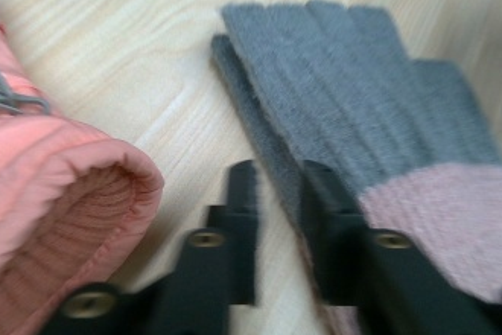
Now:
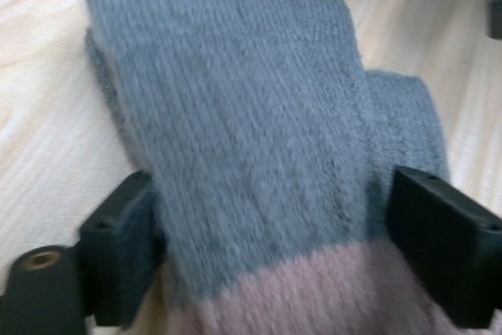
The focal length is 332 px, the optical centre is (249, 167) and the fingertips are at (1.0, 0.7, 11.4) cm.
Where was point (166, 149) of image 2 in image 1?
[297, 121]
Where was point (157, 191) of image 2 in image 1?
[296, 147]
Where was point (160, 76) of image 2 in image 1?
[282, 74]
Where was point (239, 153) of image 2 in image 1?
[348, 119]
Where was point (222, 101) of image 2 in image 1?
[328, 87]
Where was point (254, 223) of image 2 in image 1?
[367, 159]
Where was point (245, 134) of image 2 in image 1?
[349, 107]
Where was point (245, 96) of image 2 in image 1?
[342, 83]
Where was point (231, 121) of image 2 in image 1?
[338, 99]
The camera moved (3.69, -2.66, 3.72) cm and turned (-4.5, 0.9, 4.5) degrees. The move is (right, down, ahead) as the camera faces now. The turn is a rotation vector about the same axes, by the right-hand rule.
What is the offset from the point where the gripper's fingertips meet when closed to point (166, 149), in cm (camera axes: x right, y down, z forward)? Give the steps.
Match in image 1: (297, 121)
Lens distortion: small
Without the rotation = (297, 121) rotated by (4.5, -0.9, -4.5) degrees = (288, 91)
Parallax in x = 288 − 166 = 122 px
Pixels from centre = 288 − 249 = 39 px
Depth = (focal length × move right − pixels from centre × move ahead) / parallax = (332 × 3.69 − 39 × 3.72) / 122 = (1225.08 − 145.08) / 122 = 1080 / 122 = 8.9 cm
Right of the camera = (x − centre x) × depth / focal length = (166 − 249) × 8.9 / 332 = -2.2 cm
Down from the camera = (y − centre y) × depth / focal length = (149 − 167) × 8.9 / 332 = -0.5 cm
From the fingertips = (right, down, depth) − fingertips = (-2.2, -0.5, 8.9) − (1.0, 0.7, 11.4) = (-3.2, -1.2, -2.5) cm
Between the fingers? no
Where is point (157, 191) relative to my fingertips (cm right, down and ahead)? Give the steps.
Match in image 1: (296, 147)
Lens distortion: small
Without the rotation = (296, 147) rotated by (4.5, -0.9, -4.5) degrees = (288, 117)
Parallax in x = 288 − 157 = 131 px
Pixels from centre = 288 − 249 = 39 px
Depth = (focal length × move right − pixels from centre × move ahead) / parallax = (332 × 3.69 − 39 × 3.72) / 131 = (1225.08 − 145.08) / 131 = 1080 / 131 = 8.2 cm
Right of the camera = (x − centre x) × depth / focal length = (157 − 249) × 8.2 / 332 = -2.3 cm
Down from the camera = (y − centre y) × depth / focal length = (191 − 167) × 8.2 / 332 = 0.6 cm
From the fingertips = (right, down, depth) − fingertips = (-2.3, 0.6, 8.2) − (1.0, 0.7, 11.4) = (-3.3, -0.1, -3.2) cm
Between the fingers? maybe
